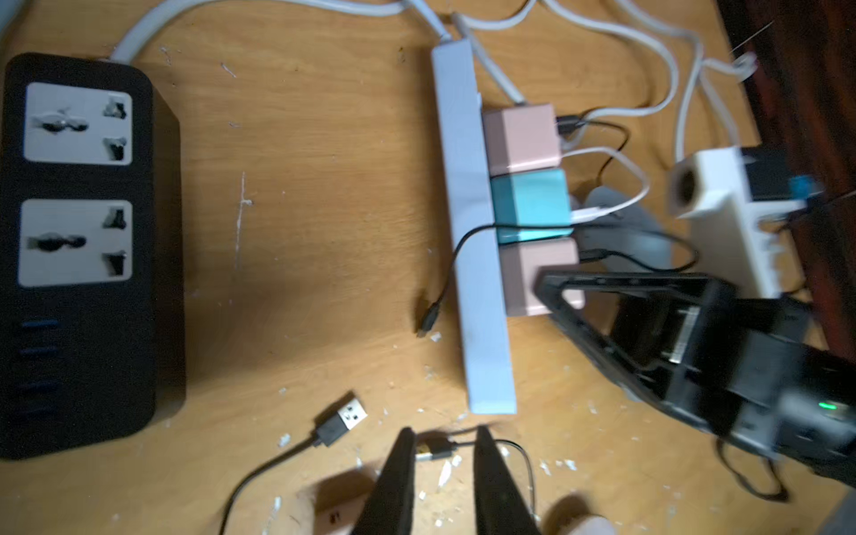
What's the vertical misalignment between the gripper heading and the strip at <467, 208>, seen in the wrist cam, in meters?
up: 0.037m
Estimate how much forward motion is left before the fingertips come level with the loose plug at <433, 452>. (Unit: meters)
0.060m
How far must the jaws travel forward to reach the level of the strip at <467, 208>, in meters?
0.116m
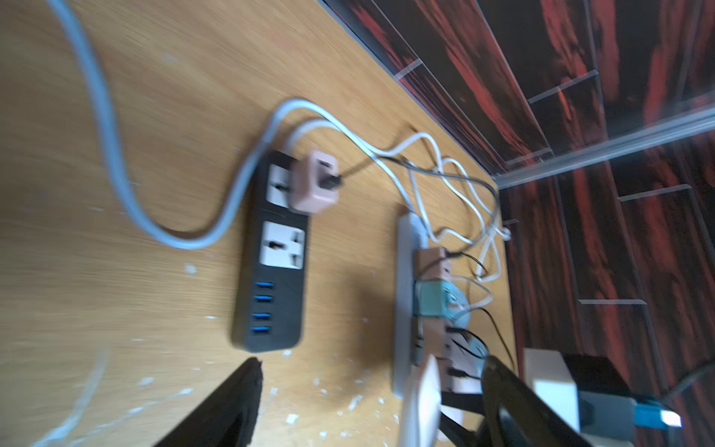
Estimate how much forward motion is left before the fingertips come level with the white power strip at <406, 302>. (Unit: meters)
0.189m
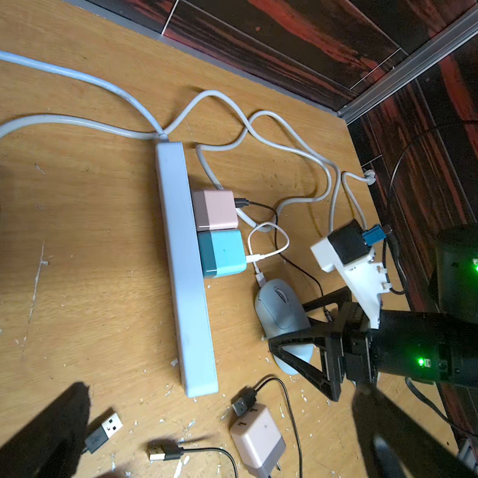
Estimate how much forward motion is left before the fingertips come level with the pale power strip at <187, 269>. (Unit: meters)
0.141m
